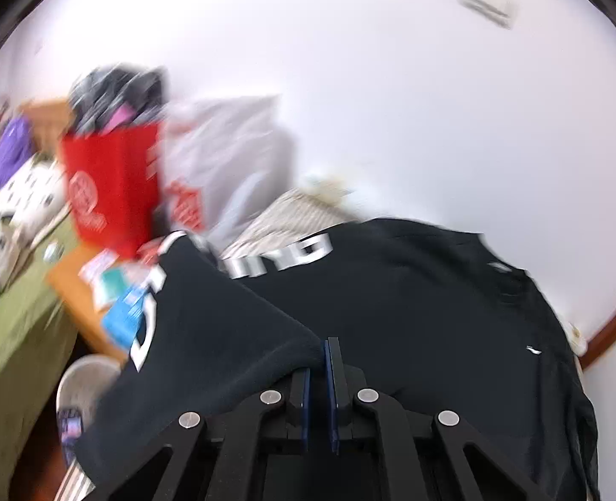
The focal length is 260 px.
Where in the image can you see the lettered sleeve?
(218, 336)

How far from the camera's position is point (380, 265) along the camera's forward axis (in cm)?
33.5

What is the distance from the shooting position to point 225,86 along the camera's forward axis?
1.402ft

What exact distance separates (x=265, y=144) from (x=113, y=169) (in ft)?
0.868

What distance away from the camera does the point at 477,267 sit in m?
0.379

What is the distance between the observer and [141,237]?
43.3cm

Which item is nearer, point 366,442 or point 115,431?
point 366,442

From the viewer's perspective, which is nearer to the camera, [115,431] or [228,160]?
[115,431]

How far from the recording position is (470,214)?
1.360ft

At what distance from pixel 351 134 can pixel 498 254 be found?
0.368 m

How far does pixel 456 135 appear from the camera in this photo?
0.353 meters

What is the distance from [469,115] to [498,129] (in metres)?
0.057

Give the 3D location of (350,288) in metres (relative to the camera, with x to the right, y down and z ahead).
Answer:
(0.049, 0.043, 0.295)

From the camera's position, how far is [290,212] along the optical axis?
418mm

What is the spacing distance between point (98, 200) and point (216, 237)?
252 millimetres

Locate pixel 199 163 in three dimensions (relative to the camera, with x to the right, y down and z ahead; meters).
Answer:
(-0.173, -0.141, 0.378)

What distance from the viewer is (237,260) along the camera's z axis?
0.998 feet

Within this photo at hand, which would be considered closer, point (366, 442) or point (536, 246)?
point (366, 442)
